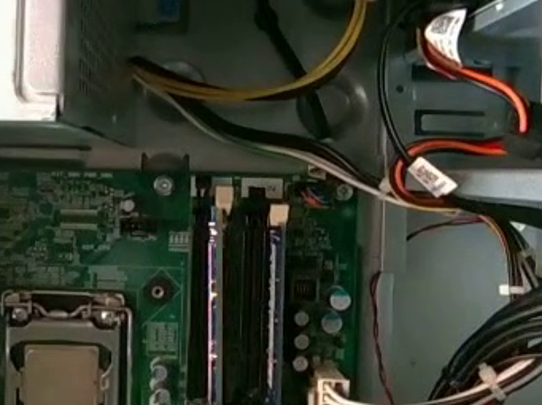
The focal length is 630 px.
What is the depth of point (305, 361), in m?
0.244
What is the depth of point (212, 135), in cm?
26.3
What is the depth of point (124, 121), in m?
0.223
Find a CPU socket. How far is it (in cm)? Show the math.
Pixel: (65, 361)
Endpoints: (6, 374), (127, 377)
Apparent span = sqrt((127 - 6)**2 + (377 - 374)**2) = 121 px
Real span ~ 4.8 cm
Depth = focal length * real span / apparent span = 630 * 4.8 / 121 = 25.0 cm
